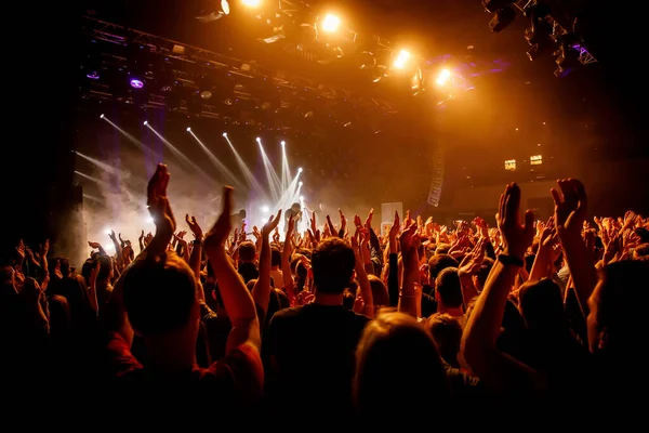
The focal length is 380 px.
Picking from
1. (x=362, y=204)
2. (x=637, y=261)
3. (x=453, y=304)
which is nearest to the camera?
(x=637, y=261)

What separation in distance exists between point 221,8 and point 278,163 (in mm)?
13524

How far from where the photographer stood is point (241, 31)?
8.51m

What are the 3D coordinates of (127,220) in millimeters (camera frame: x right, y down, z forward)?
(-8326, 160, 16031)

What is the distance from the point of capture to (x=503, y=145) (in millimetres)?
18109

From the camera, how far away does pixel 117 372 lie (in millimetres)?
1346

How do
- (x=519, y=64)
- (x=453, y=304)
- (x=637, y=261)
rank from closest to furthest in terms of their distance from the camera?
(x=637, y=261), (x=453, y=304), (x=519, y=64)

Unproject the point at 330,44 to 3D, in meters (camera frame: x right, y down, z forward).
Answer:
(0.14, -4.10, 9.09)

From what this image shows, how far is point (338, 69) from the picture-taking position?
11109 mm

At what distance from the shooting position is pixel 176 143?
56.5 ft

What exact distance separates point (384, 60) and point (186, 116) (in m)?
8.95

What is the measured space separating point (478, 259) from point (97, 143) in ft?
54.3

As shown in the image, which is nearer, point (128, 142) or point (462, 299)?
point (462, 299)

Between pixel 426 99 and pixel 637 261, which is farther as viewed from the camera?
pixel 426 99

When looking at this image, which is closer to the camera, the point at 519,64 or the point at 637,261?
the point at 637,261

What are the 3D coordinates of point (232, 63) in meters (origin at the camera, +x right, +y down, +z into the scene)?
(-2.71, -4.48, 11.13)

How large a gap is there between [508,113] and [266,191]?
12.2 m

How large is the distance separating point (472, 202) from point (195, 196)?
13.6 meters

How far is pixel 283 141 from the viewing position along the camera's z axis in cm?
1975

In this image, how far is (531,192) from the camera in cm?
1705

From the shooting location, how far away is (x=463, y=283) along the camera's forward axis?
2471 millimetres

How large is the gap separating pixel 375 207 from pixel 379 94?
8.82 m

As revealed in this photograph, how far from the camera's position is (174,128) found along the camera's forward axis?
16938 mm
